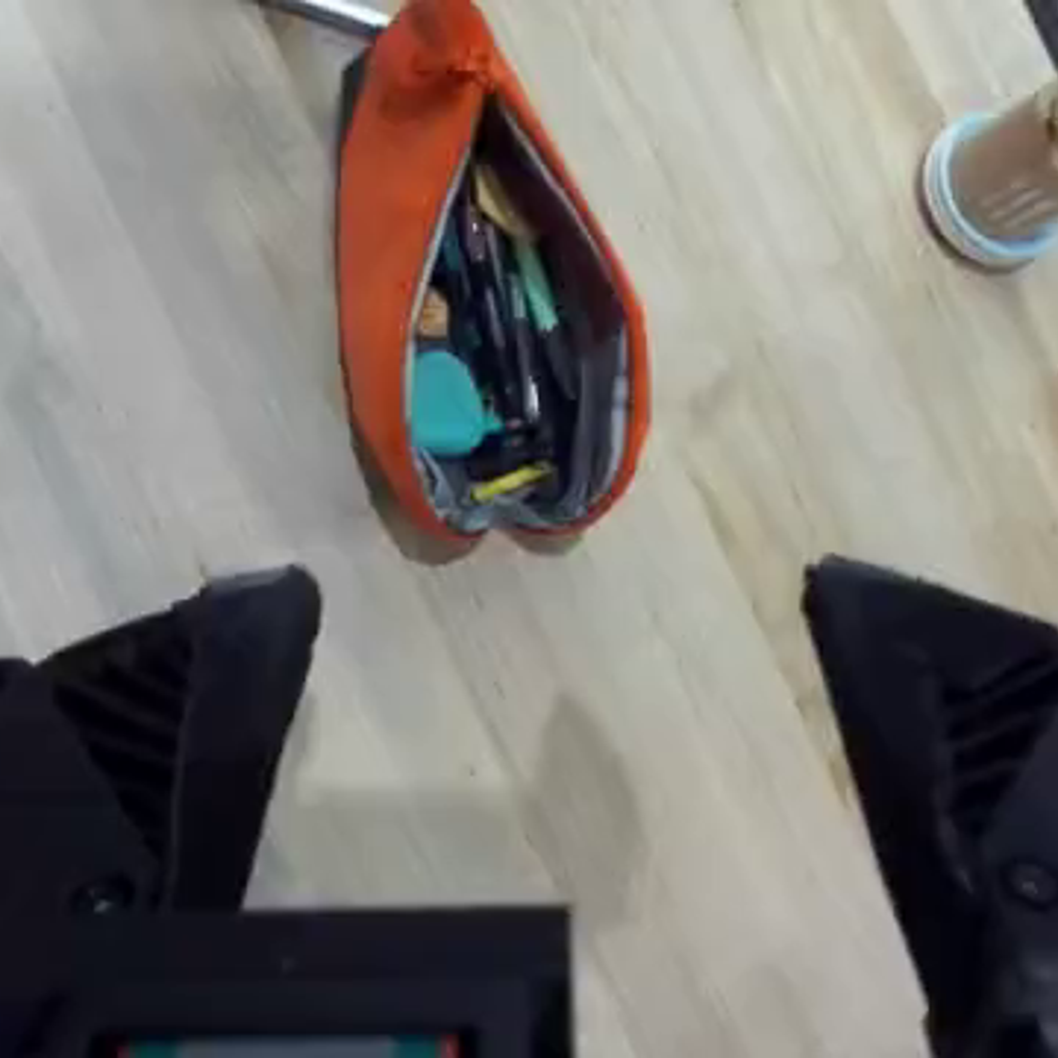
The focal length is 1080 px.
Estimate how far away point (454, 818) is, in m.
0.44
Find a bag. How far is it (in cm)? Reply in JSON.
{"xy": [492, 321], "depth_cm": 44.1}
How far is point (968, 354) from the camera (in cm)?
55.5
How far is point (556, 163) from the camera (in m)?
0.39
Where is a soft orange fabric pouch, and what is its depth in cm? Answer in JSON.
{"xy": [439, 113], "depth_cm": 39.5}
